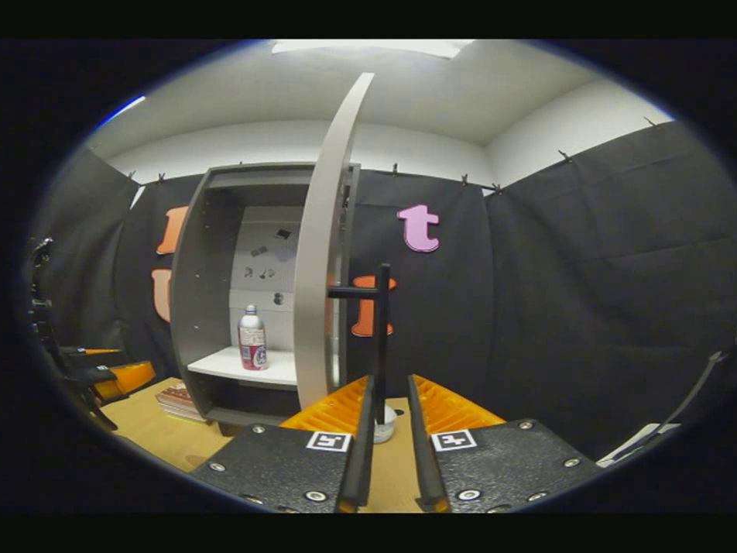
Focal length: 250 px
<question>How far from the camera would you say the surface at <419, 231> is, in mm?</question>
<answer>1078 millimetres.</answer>
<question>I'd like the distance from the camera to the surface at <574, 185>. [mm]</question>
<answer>657 millimetres.</answer>
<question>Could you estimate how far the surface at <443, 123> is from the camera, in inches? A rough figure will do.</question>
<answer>67 inches.</answer>
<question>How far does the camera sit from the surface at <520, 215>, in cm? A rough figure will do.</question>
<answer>98 centimetres.</answer>
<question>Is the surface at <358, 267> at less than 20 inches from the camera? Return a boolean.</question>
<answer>False</answer>
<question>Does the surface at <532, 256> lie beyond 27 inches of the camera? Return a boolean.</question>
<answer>True</answer>
